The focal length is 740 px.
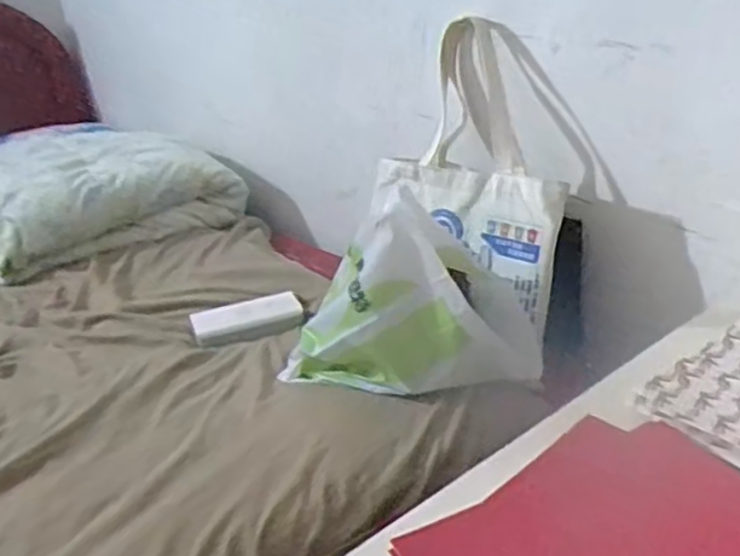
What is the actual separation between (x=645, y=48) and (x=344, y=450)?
0.61 m

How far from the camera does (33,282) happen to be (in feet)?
4.54

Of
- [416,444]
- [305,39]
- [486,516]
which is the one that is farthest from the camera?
[305,39]

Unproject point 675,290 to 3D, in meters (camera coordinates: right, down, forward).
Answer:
(0.390, 0.016, 0.946)

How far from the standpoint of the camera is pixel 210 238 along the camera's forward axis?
58.96 inches

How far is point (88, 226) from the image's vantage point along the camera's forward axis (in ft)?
4.91

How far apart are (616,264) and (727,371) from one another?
0.35 meters

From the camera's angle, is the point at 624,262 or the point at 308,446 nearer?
the point at 308,446

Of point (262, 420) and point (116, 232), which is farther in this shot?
point (116, 232)

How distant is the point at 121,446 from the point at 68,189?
718mm

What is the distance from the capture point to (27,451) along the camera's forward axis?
36.16 inches

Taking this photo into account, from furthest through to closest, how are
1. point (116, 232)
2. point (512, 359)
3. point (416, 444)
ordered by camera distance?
point (116, 232)
point (512, 359)
point (416, 444)

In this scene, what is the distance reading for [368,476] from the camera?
81.7cm

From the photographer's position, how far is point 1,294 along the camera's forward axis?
136.3cm

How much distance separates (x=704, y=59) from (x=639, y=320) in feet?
1.11

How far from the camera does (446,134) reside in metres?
1.11

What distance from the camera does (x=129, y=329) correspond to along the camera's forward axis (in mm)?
1211

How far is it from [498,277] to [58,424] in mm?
611

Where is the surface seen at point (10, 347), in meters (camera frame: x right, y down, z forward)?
(-0.564, 0.109, 1.161)

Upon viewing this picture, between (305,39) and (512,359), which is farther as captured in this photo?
(305,39)

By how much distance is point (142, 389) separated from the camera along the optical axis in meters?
1.03

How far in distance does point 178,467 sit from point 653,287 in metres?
0.64

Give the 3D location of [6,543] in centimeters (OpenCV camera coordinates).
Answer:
(-36.0, 26.3, 73.4)
